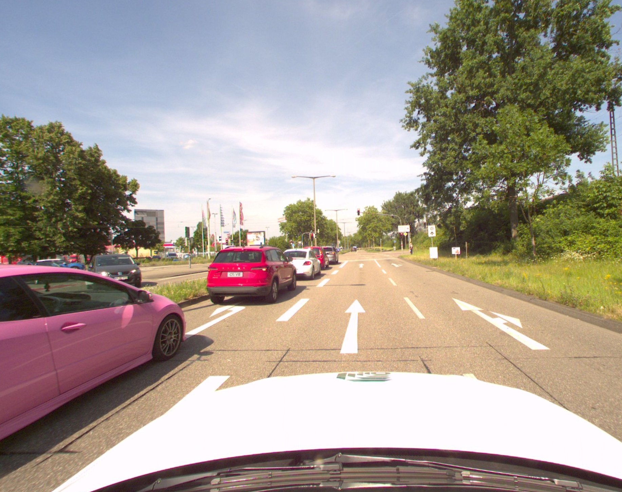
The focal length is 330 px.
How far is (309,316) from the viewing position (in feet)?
24.2

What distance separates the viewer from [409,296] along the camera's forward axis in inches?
374

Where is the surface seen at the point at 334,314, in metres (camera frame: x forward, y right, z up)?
(7.51, 0.59, -1.53)

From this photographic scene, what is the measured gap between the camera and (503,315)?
634 cm

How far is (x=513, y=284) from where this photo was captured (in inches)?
369

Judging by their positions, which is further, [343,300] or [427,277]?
[427,277]

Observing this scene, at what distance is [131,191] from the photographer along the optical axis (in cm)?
6656

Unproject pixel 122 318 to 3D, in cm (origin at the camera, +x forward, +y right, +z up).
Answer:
(407, -206, -81)

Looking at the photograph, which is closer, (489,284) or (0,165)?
(489,284)

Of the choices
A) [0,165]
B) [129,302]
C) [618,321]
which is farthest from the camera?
[0,165]

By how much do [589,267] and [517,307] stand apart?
7457mm

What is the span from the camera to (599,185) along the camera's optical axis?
53.9 feet

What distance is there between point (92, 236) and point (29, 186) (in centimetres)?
1180

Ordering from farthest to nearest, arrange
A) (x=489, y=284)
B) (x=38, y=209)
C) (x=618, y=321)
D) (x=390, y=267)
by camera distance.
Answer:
(x=38, y=209) → (x=390, y=267) → (x=489, y=284) → (x=618, y=321)

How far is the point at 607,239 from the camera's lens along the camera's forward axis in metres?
12.6

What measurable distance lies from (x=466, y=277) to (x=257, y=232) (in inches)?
2258

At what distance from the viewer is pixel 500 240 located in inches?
1088

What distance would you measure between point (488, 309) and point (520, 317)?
0.99 metres

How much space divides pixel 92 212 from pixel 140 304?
63.6 m

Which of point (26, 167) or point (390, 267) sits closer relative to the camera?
point (390, 267)

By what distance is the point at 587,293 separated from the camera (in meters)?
6.57

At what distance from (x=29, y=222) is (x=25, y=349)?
62.8 metres

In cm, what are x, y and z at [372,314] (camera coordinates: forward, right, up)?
(725, 143, -152)
